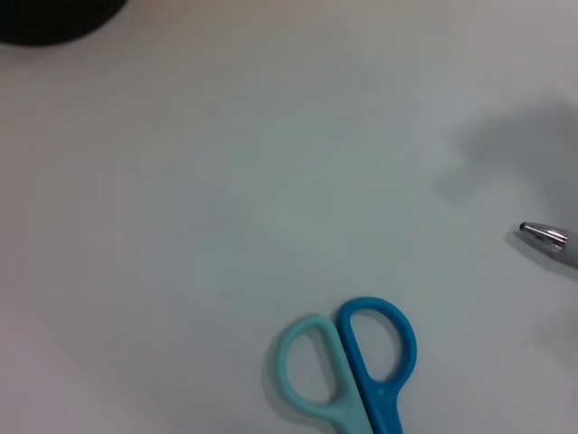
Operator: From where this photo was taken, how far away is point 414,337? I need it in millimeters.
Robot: roughly 205 mm
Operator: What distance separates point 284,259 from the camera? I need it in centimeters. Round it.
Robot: roughly 21 cm
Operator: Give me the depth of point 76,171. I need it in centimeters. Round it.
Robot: roughly 20 cm
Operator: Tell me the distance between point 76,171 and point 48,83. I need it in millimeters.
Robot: roughly 36 mm
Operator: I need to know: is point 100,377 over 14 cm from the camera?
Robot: yes
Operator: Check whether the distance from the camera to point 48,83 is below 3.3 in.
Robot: no
